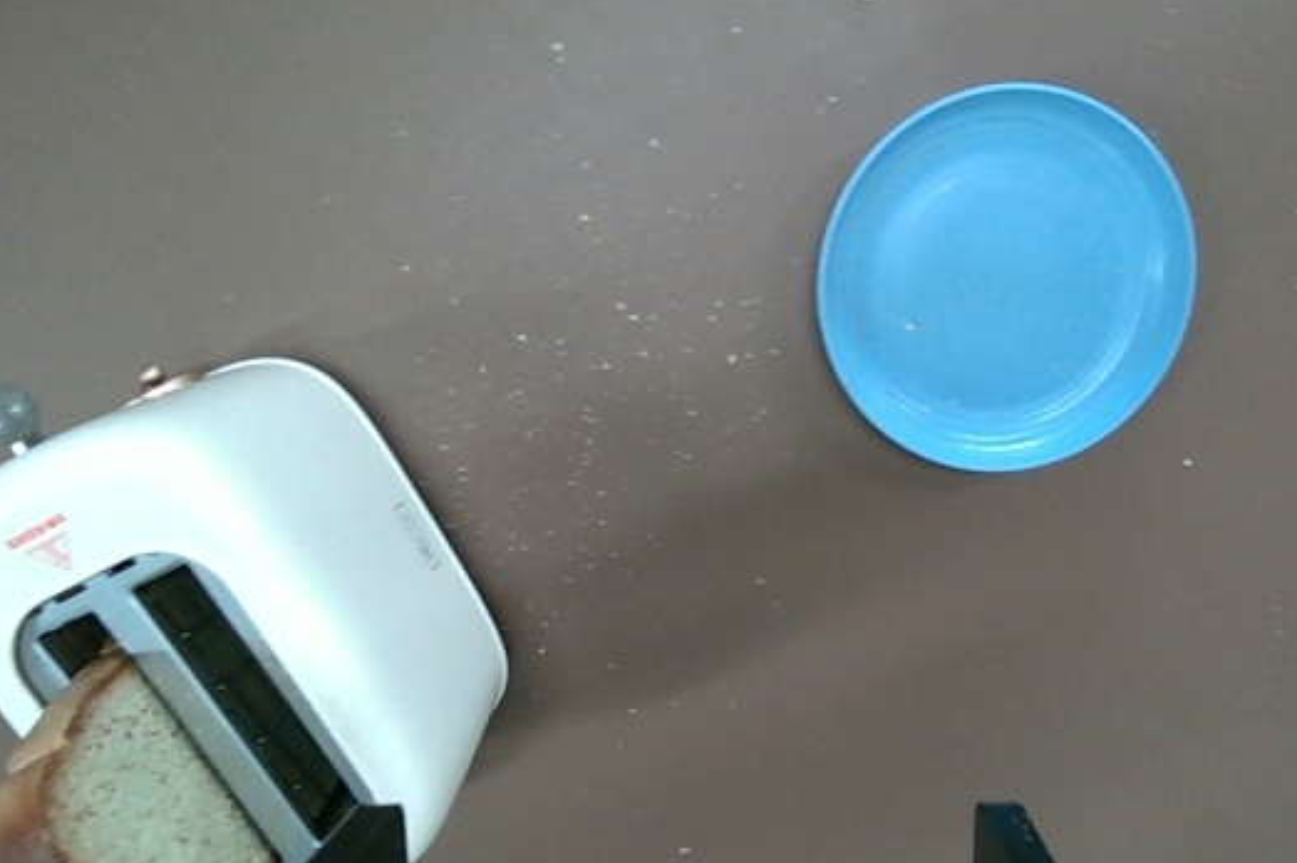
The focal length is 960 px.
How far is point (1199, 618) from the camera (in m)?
0.576
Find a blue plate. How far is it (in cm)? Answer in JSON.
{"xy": [1008, 266], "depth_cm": 50.9}
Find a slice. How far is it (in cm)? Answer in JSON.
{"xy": [120, 846], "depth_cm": 32.8}
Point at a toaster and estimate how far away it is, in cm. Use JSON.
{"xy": [231, 526], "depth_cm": 35.7}
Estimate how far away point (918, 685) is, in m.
0.573
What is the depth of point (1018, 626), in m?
0.568
